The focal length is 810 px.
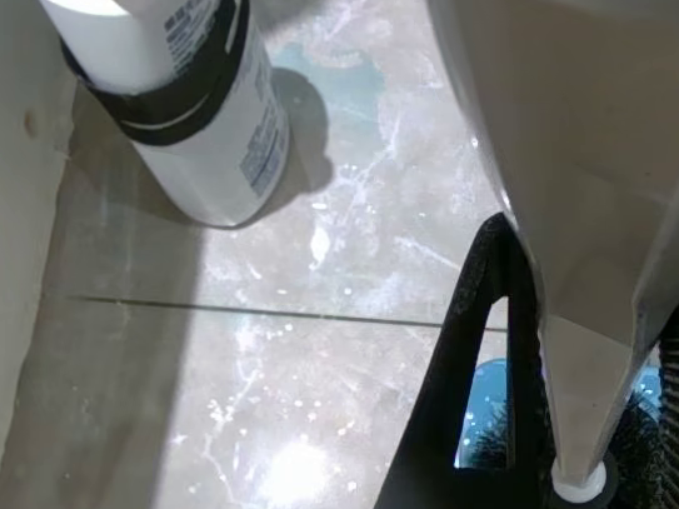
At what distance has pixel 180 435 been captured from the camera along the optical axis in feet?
1.600

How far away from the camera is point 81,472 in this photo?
0.486 metres

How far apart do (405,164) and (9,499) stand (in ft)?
0.970

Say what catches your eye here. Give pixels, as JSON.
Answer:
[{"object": "bristles", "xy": [632, 447]}]

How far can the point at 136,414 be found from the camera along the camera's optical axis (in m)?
0.493

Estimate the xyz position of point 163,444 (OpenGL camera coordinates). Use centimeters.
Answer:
(-9.7, -10.8, -48.7)

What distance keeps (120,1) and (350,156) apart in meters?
0.239

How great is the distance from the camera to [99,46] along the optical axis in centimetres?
32.4

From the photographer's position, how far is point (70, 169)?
1.748 feet

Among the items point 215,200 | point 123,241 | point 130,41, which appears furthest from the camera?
point 123,241

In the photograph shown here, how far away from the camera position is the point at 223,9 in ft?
1.168

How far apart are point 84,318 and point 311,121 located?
0.180m

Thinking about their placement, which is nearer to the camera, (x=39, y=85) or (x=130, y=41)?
(x=130, y=41)

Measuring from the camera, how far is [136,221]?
52.5 centimetres

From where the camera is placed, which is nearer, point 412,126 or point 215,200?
point 215,200

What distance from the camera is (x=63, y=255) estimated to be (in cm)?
52.1

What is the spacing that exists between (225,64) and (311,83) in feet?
0.558

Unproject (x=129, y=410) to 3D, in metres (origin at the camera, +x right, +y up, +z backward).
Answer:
(-0.116, -0.089, -0.494)
